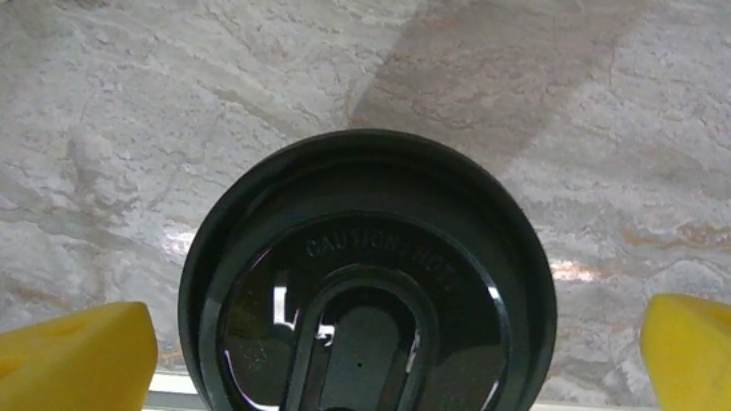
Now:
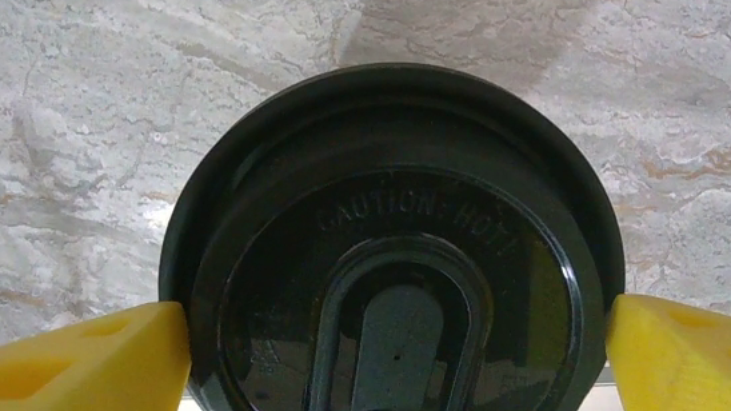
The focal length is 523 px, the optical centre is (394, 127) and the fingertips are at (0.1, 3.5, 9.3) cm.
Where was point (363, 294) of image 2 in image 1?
[337, 310]
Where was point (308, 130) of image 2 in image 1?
[311, 178]
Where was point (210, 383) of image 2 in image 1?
[210, 370]
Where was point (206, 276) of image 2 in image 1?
[216, 288]
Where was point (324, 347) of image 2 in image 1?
[303, 350]
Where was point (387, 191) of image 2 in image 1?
[363, 230]
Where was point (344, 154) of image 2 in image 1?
[335, 199]
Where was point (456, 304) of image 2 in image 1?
[410, 327]
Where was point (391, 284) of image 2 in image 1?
[360, 305]
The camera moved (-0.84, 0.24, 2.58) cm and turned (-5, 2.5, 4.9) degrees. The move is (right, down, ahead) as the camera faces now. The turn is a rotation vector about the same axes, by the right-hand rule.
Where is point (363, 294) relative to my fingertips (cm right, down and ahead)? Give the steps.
Same point in image 1: (337, 310)
Lens distortion: small
Corrected for the turn = (337, 310) rotated by (5, -2.5, -4.9) degrees = (329, 266)
Shift in x = 329 - 363 = -34 px
Pixels from centre = 329 - 394 = -65 px
Depth = (focal length * move right - pixels from centre * move ahead) / shift = (523 * (-0.84) - (-65) * 2.58) / (-34) = (-439.32 - (-167.7)) / (-34) = -271.62 / (-34) = 8.0 cm
Right of the camera = (x - centre x) * depth / focal length = (363 - 394) * 8.0 / 523 = -0.5 cm
Down from the camera = (y - centre y) * depth / focal length = (294 - 127) * 8.0 / 523 = 2.6 cm
Offset = (right, down, depth) - fingertips = (-0.5, 2.6, 8.0) - (0.1, 3.5, 9.3) = (-0.6, -0.9, -1.3) cm
Between the fingers? maybe
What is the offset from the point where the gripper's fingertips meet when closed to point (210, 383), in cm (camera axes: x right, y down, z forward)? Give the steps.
Same point in image 1: (210, 370)
Lens distortion: small
Corrected for the turn = (210, 370) rotated by (5, -2.5, -4.9) degrees = (211, 335)
Shift in y = 335 - 383 = -48 px
Pixels from centre = 335 - 127 = 208 px
Depth = (focal length * move down - pixels from centre * move ahead) / shift = (523 * 0.24 - 208 * 2.58) / (-48) = (125.52 - 536.64) / (-48) = -411.12 / (-48) = 8.6 cm
Right of the camera = (x - centre x) * depth / focal length = (210 - 394) * 8.6 / 523 = -3.0 cm
Down from the camera = (y - centre y) * depth / focal length = (383 - 127) * 8.6 / 523 = 4.2 cm
Offset = (right, down, depth) - fingertips = (-3.0, 4.2, 8.6) - (0.1, 3.5, 9.3) = (-3.1, 0.7, -0.7) cm
Between the fingers? maybe
